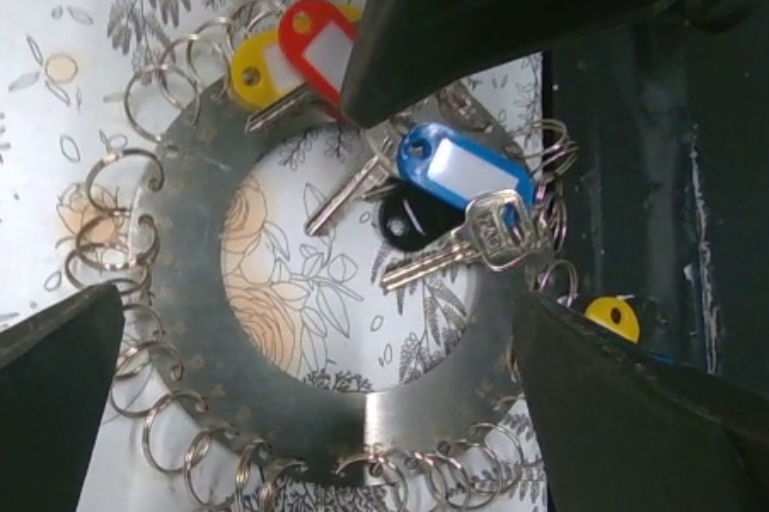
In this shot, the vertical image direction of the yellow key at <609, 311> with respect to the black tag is down.
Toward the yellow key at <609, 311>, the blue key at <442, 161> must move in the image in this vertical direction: down.
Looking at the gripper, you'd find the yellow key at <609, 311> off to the right in this shot.
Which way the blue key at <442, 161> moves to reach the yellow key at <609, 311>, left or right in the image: right.
